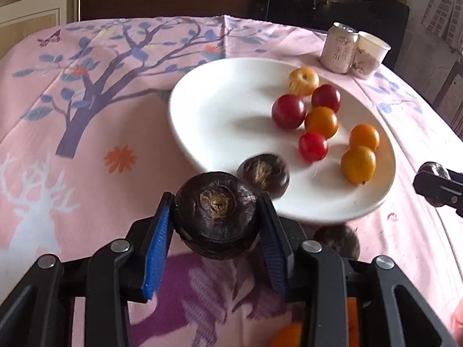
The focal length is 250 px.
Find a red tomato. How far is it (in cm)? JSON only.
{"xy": [314, 146], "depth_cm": 22.7}
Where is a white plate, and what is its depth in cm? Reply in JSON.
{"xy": [221, 104], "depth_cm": 29.1}
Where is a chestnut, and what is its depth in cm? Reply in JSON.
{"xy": [264, 172], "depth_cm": 19.5}
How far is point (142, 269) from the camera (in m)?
0.068
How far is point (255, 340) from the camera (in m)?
0.123
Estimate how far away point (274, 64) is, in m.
0.345
